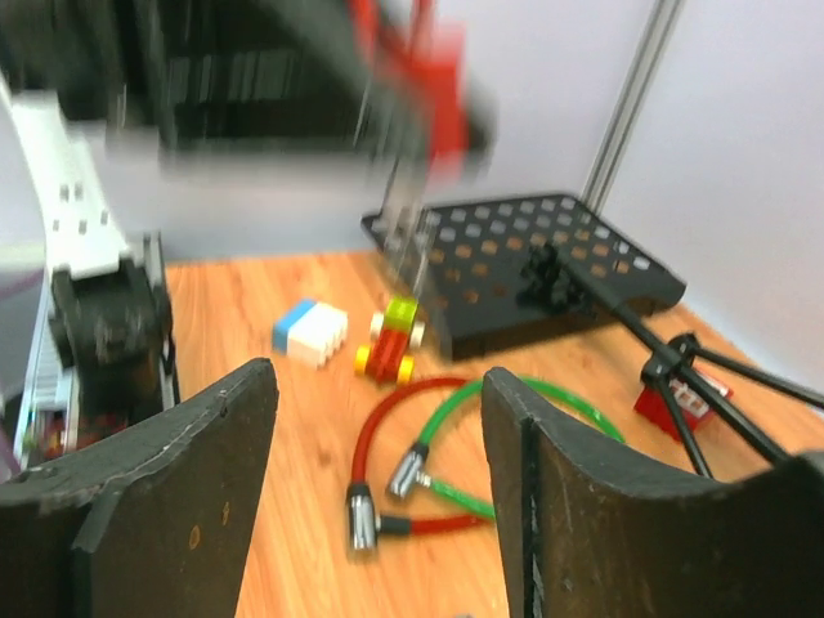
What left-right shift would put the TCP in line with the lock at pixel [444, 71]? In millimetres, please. right 17
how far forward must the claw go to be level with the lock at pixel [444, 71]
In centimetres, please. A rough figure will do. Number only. 5
